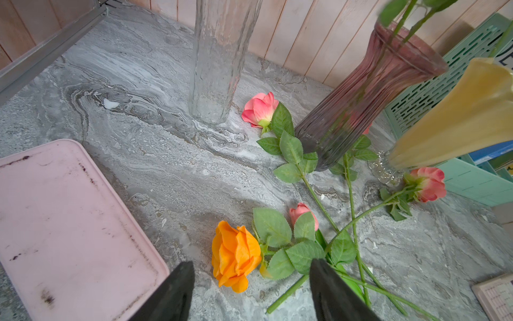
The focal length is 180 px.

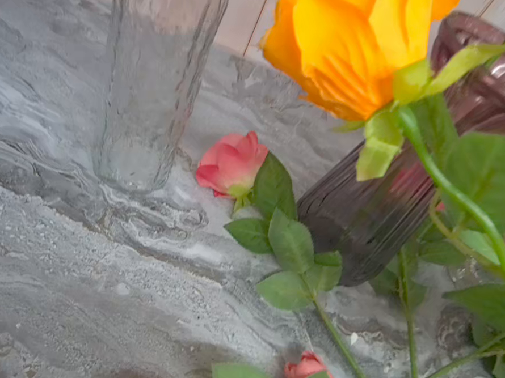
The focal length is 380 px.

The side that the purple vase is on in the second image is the right.
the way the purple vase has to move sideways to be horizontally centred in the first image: left.
